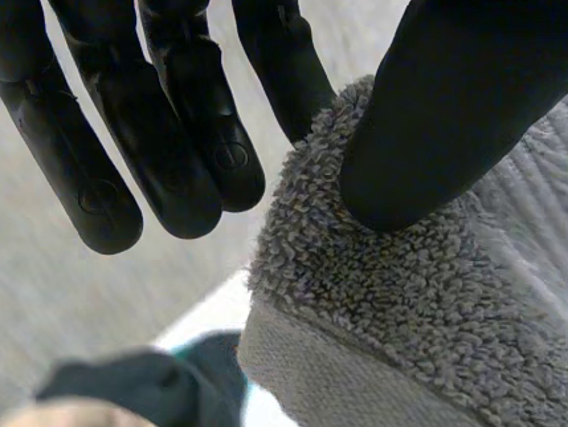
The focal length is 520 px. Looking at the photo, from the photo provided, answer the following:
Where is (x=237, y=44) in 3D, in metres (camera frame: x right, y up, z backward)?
(-0.063, 0.224, -0.701)

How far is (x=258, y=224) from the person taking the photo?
753 mm

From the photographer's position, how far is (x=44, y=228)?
64.5 cm

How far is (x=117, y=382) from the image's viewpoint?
0.41 meters

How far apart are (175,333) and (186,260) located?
4.07 inches

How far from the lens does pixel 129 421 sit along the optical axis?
0.29 meters

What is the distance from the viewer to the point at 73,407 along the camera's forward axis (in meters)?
0.27

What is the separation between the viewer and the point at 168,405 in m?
0.34

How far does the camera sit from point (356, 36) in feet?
2.49

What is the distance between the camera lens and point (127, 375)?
1.350 feet

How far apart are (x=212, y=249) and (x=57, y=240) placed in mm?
208

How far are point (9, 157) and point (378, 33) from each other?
1.734ft

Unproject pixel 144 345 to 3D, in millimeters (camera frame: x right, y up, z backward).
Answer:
(-198, -188, -719)

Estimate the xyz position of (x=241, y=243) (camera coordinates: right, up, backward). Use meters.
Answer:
(-0.062, -0.044, -0.748)

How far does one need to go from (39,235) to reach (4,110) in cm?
15.7

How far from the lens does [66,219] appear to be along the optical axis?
0.65 metres

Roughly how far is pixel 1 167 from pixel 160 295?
26.2 cm

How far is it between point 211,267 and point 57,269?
0.680ft
